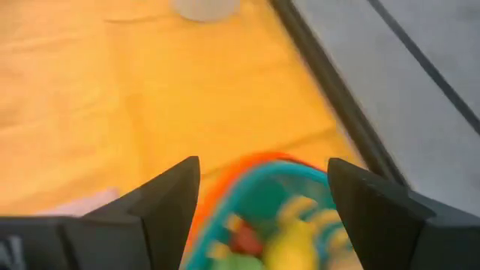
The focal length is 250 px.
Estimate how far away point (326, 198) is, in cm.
18.3
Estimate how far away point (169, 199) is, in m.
0.078
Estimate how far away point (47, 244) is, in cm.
3.7
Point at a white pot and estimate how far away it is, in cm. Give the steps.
Location: (202, 10)
Endpoints: (176, 10), (234, 10)
Apparent size = 234 − 176 = 58 px
Actual size ≈ 7.8 cm
Distance = focal length × actual size ÷ apparent size = 250 × 7.8 ÷ 58 = 33.6 cm
